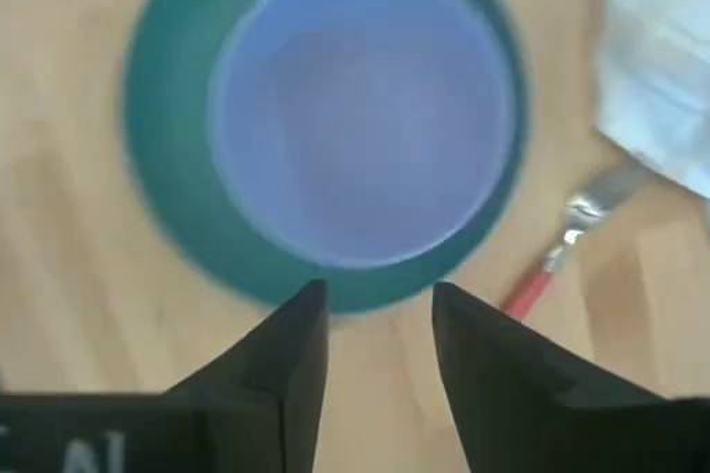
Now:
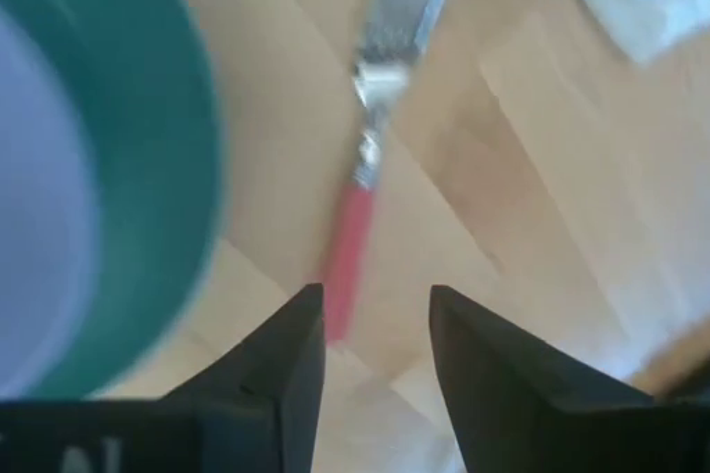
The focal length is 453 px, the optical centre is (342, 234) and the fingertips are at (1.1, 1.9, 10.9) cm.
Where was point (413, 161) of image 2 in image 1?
[577, 273]
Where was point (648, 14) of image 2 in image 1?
out of view
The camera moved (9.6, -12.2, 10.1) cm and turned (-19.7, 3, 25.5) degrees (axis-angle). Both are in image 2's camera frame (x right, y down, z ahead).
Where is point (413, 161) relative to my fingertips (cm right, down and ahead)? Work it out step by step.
Same point in image 1: (577, 273)
Lens distortion: small
Without the rotation = (577, 273) rotated by (19.7, -3, -25.5) degrees = (522, 14)
Shift in y = 14 − 161 = -147 px
Pixels from centre = 14 − 234 = -220 px
Depth = (focal length × move down − pixels from centre × move ahead) ÷ shift = (453 × (-12.2) − (-220) × 10.1) ÷ (-147) = (-5526.6 − (-2222)) ÷ (-147) = -3304.6 ÷ (-147) = 22.5 cm
Right of the camera = (x − centre x) × depth ÷ focal length = (413 − 342) × 22.5 ÷ 453 = 3.5 cm
Down from the camera = (y − centre y) × depth ÷ focal length = (161 − 234) × 22.5 ÷ 453 = -3.6 cm
Offset = (right, down, depth) − fingertips = (3.5, -3.6, 22.5) − (1.1, 1.9, 10.9) = (2.4, -5.5, 11.6) cm
Between the fingers? no
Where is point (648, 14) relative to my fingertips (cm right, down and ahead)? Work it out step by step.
Same point in image 1: out of view, so can't triangulate
Estimated depth ≈ 21.5 cm
Right of the camera ≈ 14.8 cm
Down from the camera ≈ -10.6 cm
Offset = (right, down, depth) − fingertips = (14.8, -10.6, 21.5) − (1.1, 1.9, 10.9) = (13.7, -12.5, 10.6) cm
Between the fingers? no
